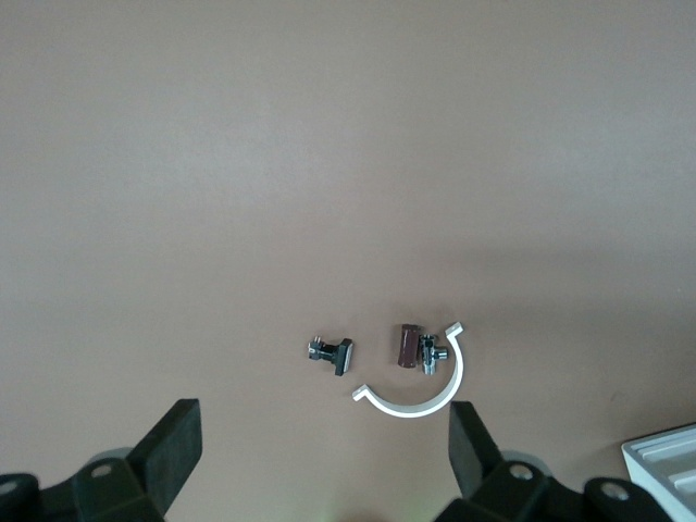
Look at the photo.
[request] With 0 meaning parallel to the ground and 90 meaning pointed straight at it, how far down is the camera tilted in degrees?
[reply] About 81°.
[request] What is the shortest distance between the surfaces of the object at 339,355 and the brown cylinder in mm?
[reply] About 69 mm.
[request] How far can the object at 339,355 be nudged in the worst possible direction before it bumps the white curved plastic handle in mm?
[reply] About 37 mm.
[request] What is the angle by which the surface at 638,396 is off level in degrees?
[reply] About 0°.
